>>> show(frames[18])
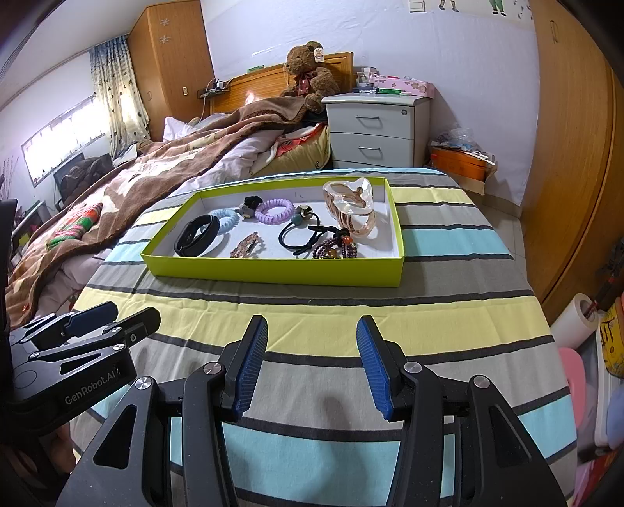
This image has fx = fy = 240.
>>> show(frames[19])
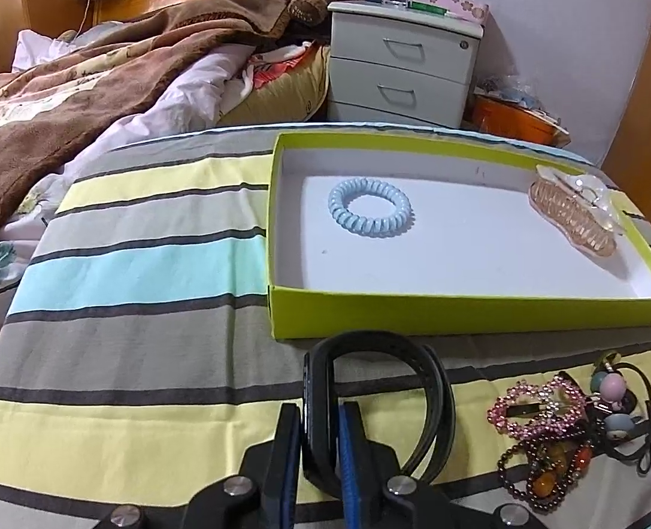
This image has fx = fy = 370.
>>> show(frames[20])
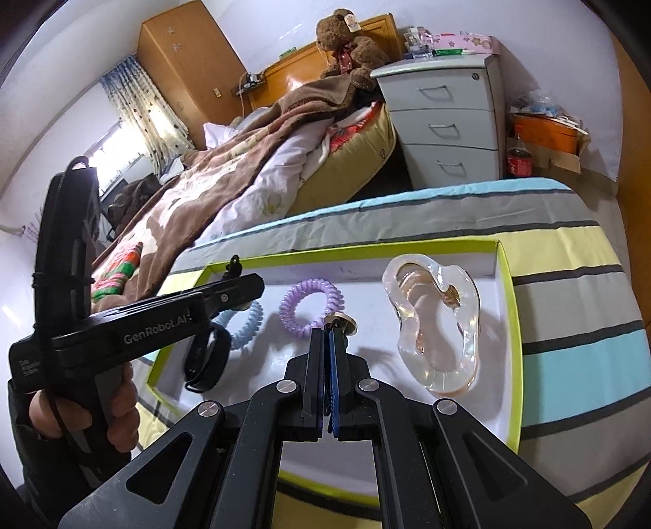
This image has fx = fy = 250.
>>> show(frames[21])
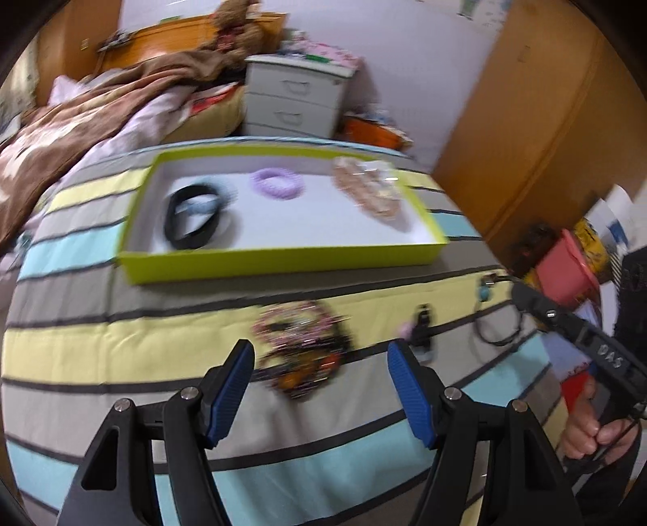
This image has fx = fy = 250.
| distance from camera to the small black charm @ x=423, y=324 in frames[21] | 162 millimeters. |
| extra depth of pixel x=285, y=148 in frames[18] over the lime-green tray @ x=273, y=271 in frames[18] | 699 millimeters. |
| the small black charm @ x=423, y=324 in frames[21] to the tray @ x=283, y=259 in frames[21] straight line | 108 millimeters. |
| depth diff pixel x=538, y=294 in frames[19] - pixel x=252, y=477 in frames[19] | 122 millimeters. |
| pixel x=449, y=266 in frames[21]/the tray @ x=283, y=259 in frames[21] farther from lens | Pixel x=449, y=266 in frames[21]. |
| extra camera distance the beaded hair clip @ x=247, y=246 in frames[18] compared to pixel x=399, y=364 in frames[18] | 172 millimeters. |
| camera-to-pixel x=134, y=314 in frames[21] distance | 137 millimeters. |
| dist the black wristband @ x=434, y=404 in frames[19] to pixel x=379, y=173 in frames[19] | 187 millimeters. |
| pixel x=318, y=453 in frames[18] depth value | 108 millimeters. |
